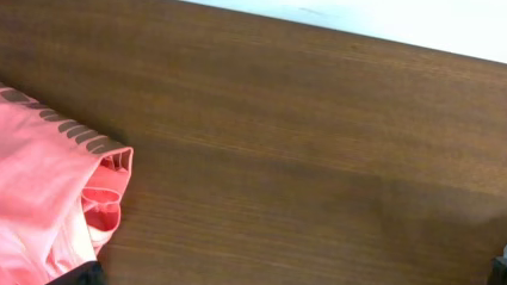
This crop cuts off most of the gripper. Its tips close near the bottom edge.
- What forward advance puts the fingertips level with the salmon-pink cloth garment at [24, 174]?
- 7.3 inches
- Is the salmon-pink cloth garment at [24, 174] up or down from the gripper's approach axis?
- Down
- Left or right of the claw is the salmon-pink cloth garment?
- Left
